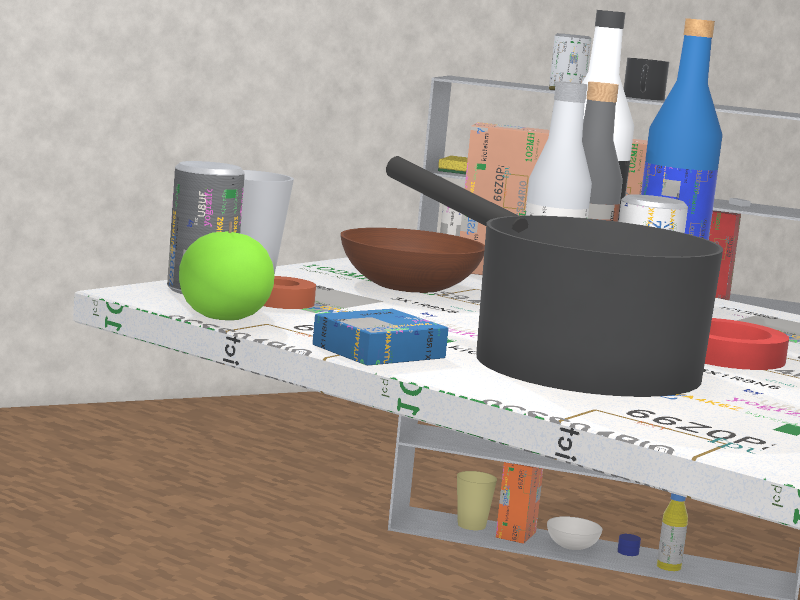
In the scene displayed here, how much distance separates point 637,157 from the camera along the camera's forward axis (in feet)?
5.64

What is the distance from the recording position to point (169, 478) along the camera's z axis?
3.55 meters

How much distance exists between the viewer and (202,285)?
137.5 cm

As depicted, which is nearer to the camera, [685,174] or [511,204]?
[685,174]

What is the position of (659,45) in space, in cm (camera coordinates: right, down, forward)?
(78.1, -76.6, 478.3)

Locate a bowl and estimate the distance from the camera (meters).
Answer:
[410, 264], 1.584 meters

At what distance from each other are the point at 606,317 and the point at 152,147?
114.66 inches

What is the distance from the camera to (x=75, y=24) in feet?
12.68

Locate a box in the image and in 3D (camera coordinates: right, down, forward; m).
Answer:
[380, 336], at (-0.016, 0.030, 1.296)

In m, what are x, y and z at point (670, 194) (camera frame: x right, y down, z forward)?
(0.279, -0.109, 1.637)

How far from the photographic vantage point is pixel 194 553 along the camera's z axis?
3.11m

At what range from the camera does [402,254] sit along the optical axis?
158.0cm

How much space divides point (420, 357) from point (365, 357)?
0.06 m

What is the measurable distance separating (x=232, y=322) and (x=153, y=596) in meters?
1.58

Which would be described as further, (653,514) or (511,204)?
(653,514)

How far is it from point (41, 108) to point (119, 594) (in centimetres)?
145.6

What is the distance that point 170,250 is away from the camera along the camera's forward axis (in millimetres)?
1513

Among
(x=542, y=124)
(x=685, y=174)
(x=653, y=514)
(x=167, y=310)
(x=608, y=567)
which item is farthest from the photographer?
(x=542, y=124)

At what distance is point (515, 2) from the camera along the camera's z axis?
4.49m
